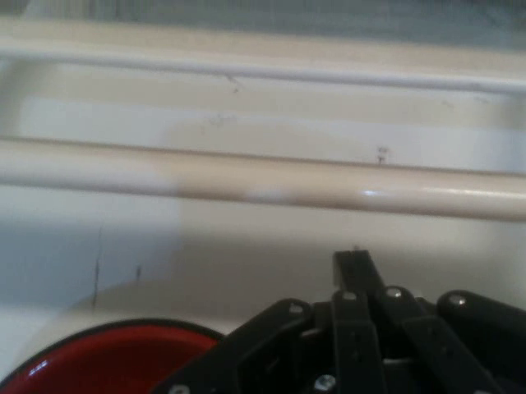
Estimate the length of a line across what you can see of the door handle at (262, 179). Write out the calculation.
Real span ≈ 1.5 cm
Edge pixels: (261, 202), (264, 159)
Apparent span = √((264 - 261)² + (202 - 159)²) = 43 px
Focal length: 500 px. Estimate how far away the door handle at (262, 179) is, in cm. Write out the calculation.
Depth = focal length · real span / apparent span = 500 · 1.5 / 43 = 17.4 cm
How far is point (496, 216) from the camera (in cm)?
18.1
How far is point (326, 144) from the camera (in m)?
0.34
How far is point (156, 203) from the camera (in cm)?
31.2
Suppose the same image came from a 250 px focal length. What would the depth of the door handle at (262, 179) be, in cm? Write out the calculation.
Depth = focal length · real span / apparent span = 250 · 1.5 / 43 = 8.7 cm
